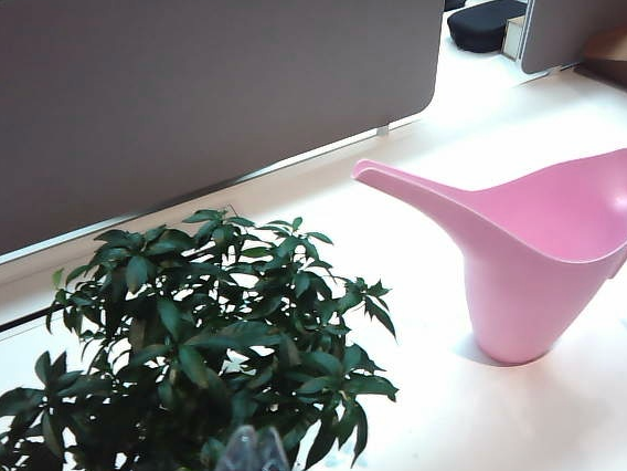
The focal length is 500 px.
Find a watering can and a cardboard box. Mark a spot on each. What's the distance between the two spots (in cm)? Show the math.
Watering can: at (541, 237), depth ~ 51.4 cm
Cardboard box: at (617, 54), depth ~ 93.7 cm
Offset across the image ~ 48.8 cm
Depth offset = 93.7 - 51.4 = 42.3 cm
Total distance = sqrt(offset across the image**2 + depth offset**2) = sqrt(48.8**2 + 42.3**2) = 64.6 cm
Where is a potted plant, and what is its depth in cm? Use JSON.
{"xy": [264, 313], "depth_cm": 28.7}
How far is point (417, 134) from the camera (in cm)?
92.2
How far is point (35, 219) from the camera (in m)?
0.733
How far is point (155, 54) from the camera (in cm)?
65.4
